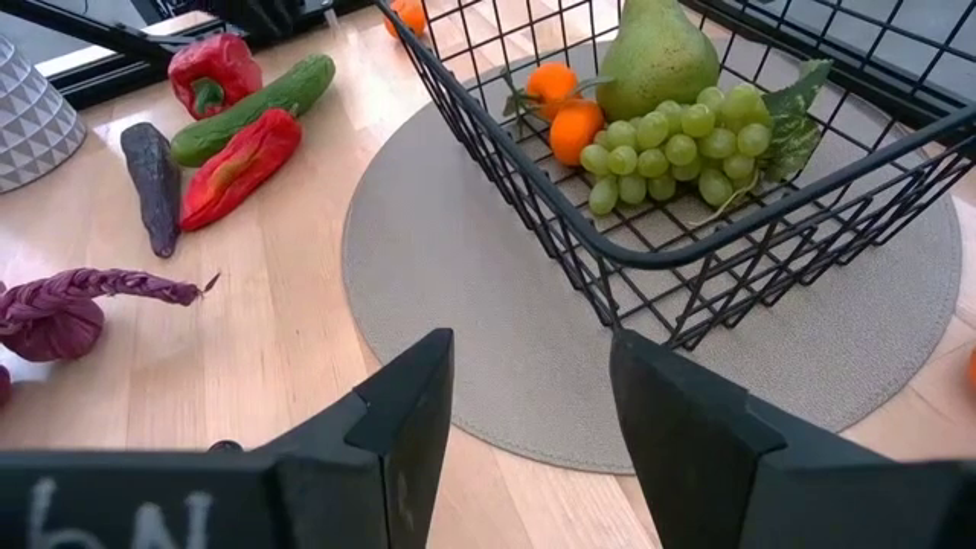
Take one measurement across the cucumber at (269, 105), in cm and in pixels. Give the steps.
Actual span ≈ 15.8 cm
Edge pixels: (176, 160), (334, 68)
Span in pixels = sqrt((334 - 176)^2 + (160 - 68)^2) = 183 px
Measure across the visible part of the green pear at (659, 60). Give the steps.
Actual span ≈ 6.4 cm
Edge pixels: (603, 60), (717, 60)
Span in pixels = 717 - 603 = 114 px
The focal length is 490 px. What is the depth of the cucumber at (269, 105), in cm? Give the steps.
Depth = focal length * actual span / span in pixels = 490 * 15.8 / 183 = 42.3 cm
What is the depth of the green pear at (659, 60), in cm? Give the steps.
Depth = focal length * actual span / span in pixels = 490 * 6.4 / 114 = 27.5 cm
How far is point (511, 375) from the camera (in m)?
0.248
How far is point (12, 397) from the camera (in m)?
0.295
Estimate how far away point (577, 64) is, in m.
0.428
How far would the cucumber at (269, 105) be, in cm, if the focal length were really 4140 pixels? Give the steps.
Depth = focal length * actual span / span in pixels = 4140 * 15.8 / 183 = 357.4 cm
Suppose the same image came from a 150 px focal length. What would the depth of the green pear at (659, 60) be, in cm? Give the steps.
Depth = focal length * actual span / span in pixels = 150 * 6.4 / 114 = 8.4 cm
